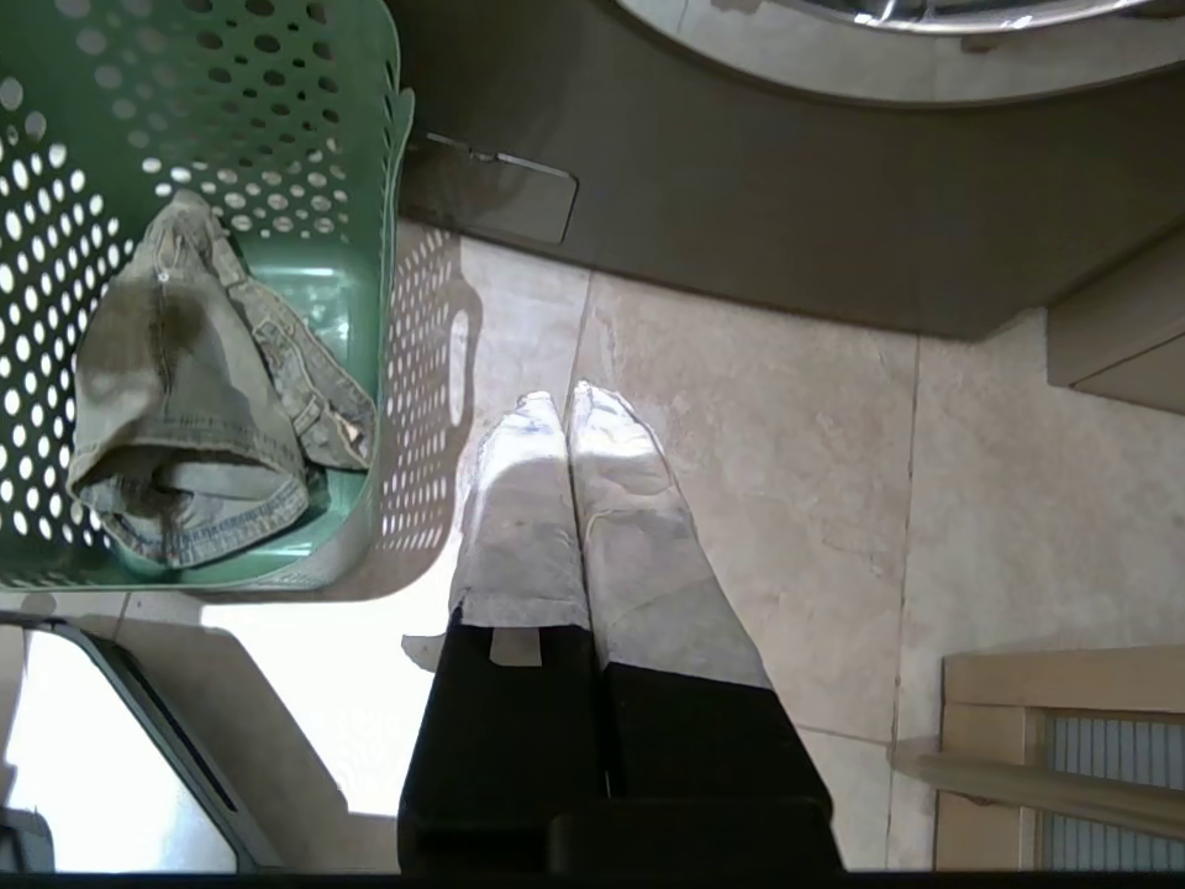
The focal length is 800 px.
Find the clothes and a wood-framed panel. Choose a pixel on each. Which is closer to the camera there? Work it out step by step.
Clothes: pixel (199, 406), depth ≈ 56.9 cm
Wood-framed panel: pixel (1126, 742), depth ≈ 49.7 cm
Compare the depths: 49.7 < 56.9
Closer to the camera: wood-framed panel
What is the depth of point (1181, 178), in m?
0.512
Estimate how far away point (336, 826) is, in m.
0.621
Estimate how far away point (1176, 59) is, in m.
0.421
